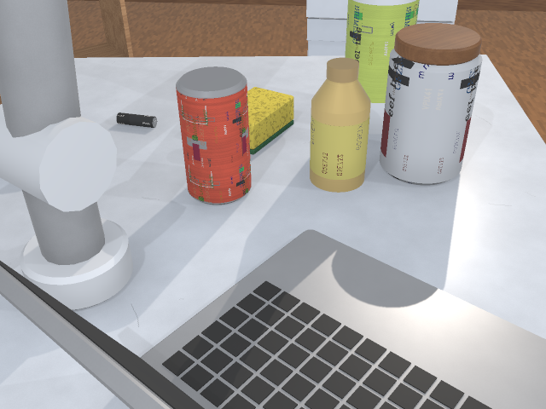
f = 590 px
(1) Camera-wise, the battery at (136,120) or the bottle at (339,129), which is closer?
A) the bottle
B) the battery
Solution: A
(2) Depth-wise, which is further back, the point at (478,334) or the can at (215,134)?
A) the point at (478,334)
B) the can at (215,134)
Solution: B
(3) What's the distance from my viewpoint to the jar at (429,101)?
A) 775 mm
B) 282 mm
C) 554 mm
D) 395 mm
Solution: C
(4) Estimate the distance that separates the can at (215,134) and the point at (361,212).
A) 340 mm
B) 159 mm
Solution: B
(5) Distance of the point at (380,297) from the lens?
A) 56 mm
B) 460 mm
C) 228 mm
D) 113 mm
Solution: B
